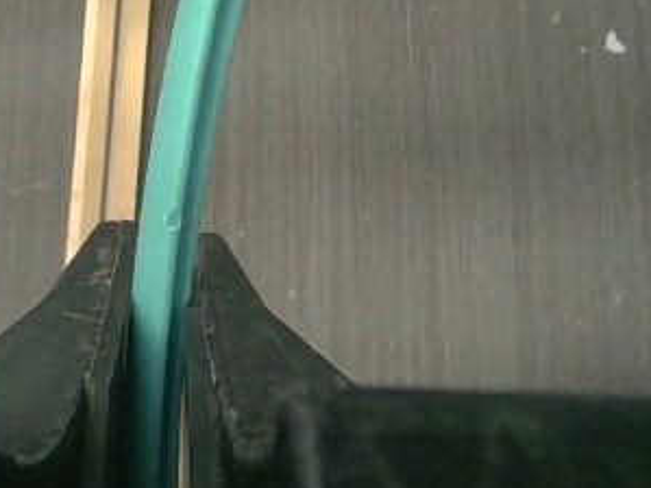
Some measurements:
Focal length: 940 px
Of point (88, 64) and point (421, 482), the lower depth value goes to point (421, 482).
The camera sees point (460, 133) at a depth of 44.3 centimeters.
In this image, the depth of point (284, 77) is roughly 48.8 centimeters.
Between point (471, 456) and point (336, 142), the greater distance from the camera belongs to point (336, 142).
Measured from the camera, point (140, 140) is 52.1 centimeters away.
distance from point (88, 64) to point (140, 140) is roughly 5.3 centimeters
